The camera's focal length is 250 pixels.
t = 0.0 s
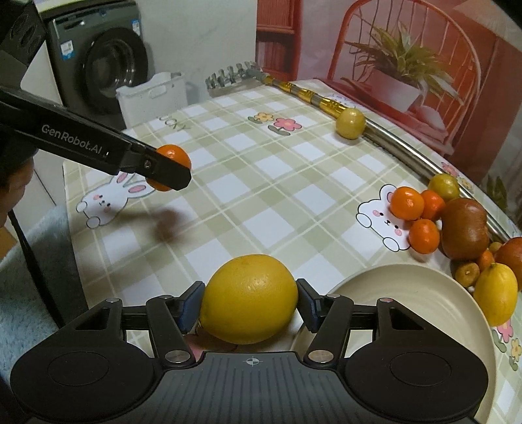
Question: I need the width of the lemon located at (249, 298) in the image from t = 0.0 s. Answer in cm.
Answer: Around 5.0 cm, I'd say.

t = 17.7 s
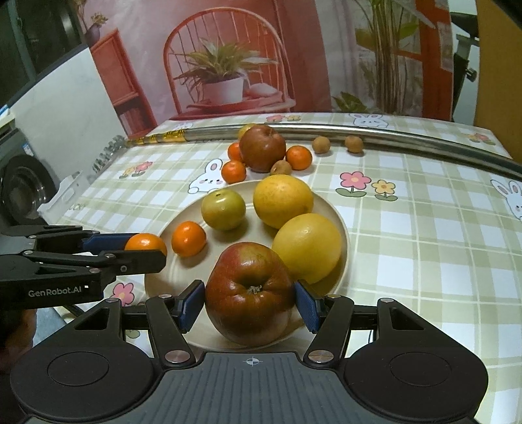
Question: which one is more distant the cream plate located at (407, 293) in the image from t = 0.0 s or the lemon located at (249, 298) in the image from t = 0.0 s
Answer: The cream plate.

